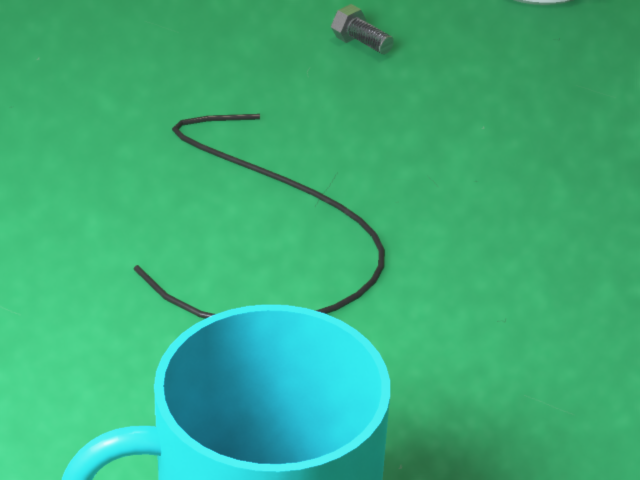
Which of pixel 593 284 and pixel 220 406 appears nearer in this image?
pixel 220 406

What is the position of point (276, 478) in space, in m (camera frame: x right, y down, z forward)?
(-0.014, 0.079, 0.512)

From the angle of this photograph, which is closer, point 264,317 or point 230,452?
point 264,317

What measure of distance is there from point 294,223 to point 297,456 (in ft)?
0.61

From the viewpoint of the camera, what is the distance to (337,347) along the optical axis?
1.877 feet

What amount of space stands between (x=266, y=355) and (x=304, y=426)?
0.04 metres

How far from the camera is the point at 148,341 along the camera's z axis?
0.71 meters

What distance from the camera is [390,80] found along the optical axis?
883 millimetres

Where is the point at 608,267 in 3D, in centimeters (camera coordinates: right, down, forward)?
(14.2, 1.4, 76.1)

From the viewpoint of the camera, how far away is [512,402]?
0.69 meters

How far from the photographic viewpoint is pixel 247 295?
735mm

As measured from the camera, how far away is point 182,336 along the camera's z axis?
55.9cm

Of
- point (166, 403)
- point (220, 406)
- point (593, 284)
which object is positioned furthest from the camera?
point (593, 284)

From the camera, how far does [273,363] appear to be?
58.8 cm

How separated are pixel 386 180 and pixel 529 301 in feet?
0.37

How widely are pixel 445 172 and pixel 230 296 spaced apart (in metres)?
0.15

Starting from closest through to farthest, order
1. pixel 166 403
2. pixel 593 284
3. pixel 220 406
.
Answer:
pixel 166 403, pixel 220 406, pixel 593 284

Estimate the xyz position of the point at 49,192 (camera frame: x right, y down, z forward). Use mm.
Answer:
(-138, -24, 791)

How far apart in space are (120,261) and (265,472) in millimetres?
262

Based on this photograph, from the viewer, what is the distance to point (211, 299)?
2.403 ft

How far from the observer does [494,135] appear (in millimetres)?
844

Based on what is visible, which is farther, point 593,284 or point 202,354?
point 593,284

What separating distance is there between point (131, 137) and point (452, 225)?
181 millimetres
